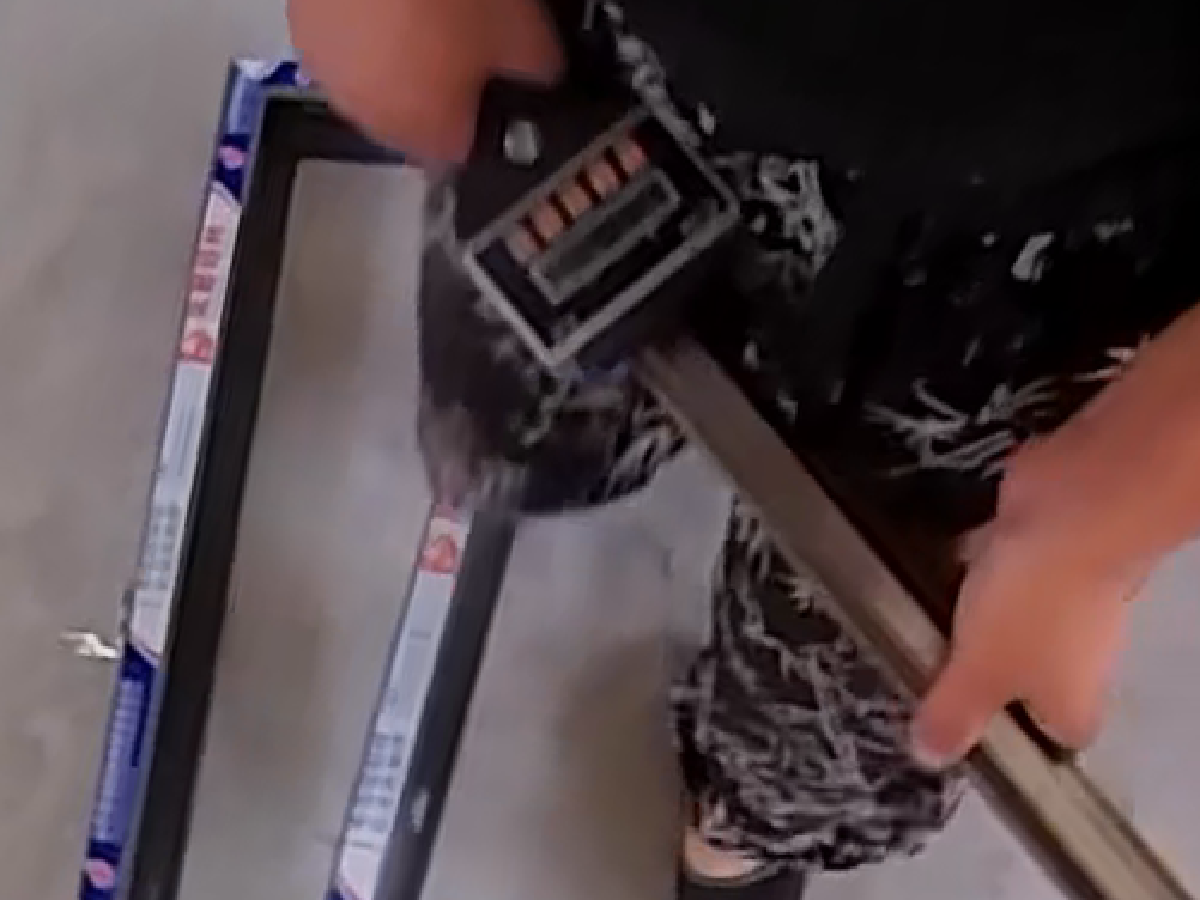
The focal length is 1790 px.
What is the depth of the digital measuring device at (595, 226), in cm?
61.8
